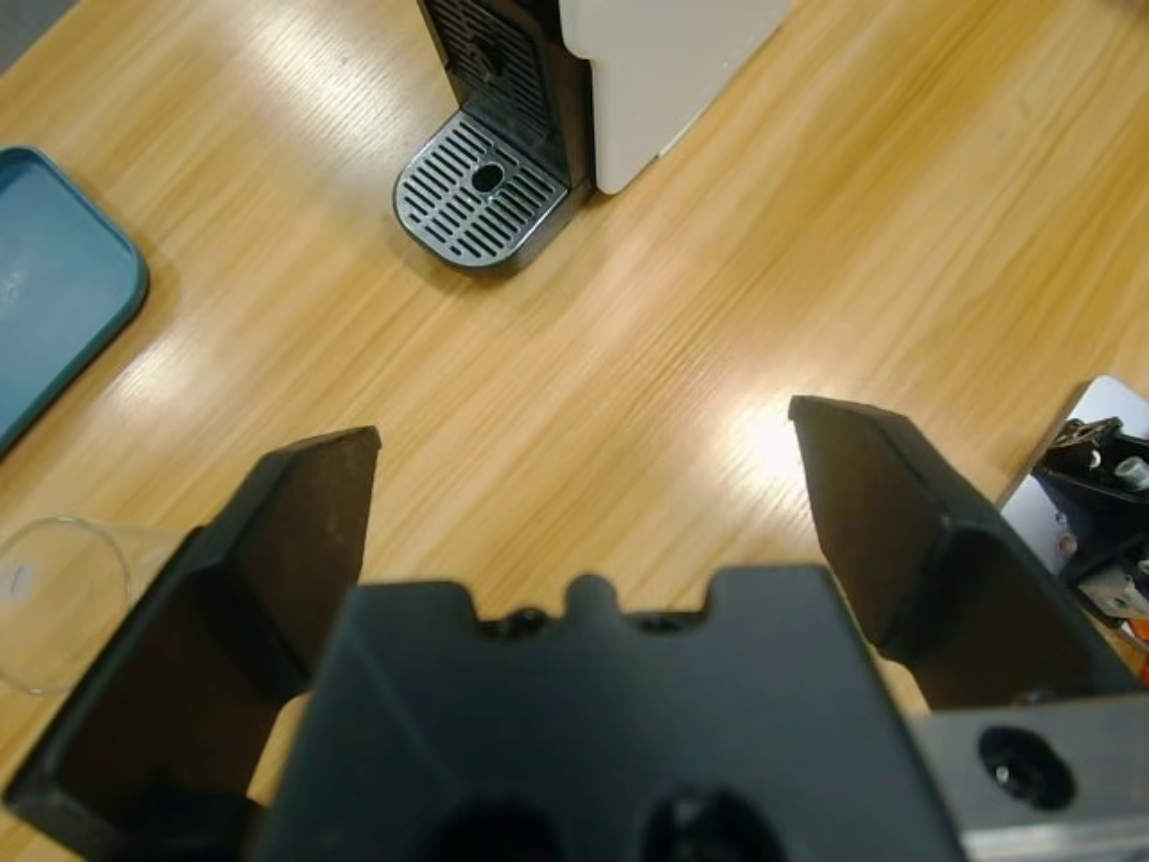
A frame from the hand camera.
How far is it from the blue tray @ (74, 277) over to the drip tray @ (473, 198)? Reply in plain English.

Roughly 25.3cm in a straight line.

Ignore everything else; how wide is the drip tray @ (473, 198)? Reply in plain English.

Roughly 8.6cm.

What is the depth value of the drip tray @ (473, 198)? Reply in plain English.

29.4cm from the camera.

